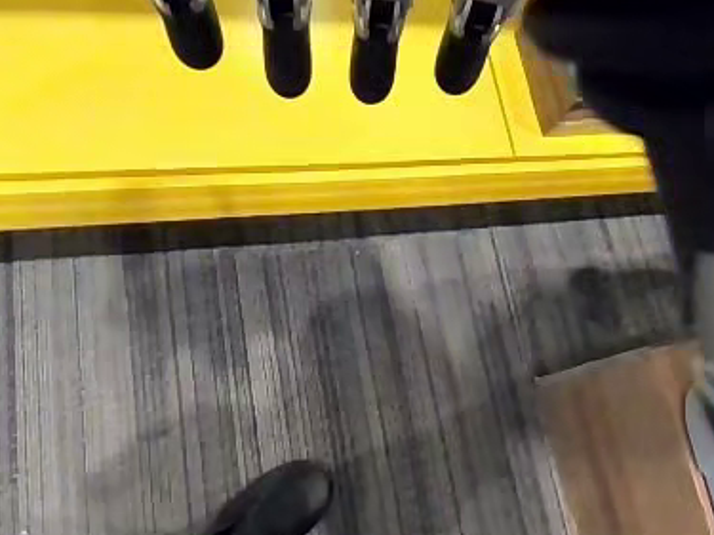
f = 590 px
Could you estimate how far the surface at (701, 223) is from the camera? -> 7.9 centimeters
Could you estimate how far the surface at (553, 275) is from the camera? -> 69.3 centimeters
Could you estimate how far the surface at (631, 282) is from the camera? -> 70.7 centimeters
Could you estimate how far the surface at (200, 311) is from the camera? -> 60.4 centimeters
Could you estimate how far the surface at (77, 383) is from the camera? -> 55.8 centimeters
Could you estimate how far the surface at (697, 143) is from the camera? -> 6.8 centimeters
